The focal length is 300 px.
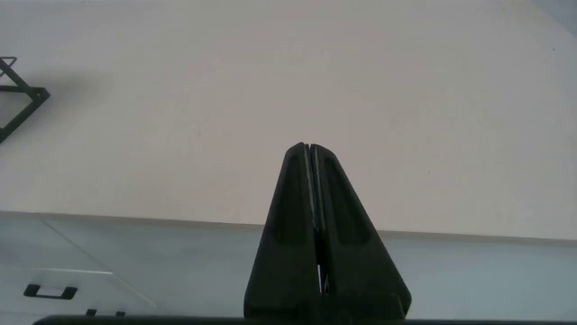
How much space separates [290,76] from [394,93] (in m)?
0.143

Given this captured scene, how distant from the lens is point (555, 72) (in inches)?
16.78

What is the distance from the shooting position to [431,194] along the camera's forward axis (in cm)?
31.7

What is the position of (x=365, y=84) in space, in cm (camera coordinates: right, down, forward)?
(10.7, -10.6, 40.3)

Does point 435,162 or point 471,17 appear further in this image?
point 471,17

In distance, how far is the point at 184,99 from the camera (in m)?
0.401

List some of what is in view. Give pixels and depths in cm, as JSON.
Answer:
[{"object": "countertop", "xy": [407, 81], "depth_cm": 40.5}]

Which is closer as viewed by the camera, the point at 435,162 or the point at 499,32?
the point at 435,162

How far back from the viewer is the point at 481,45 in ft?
1.473

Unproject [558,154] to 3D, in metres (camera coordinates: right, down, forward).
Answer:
(0.321, -0.009, 0.348)

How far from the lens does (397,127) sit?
0.365 meters

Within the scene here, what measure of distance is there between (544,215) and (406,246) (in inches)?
5.56

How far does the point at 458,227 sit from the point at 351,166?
0.123 m

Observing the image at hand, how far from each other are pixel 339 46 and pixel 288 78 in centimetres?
10.3

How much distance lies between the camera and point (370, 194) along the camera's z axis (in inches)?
12.47

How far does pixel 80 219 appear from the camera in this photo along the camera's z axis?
0.330 metres

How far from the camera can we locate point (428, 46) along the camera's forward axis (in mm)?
443
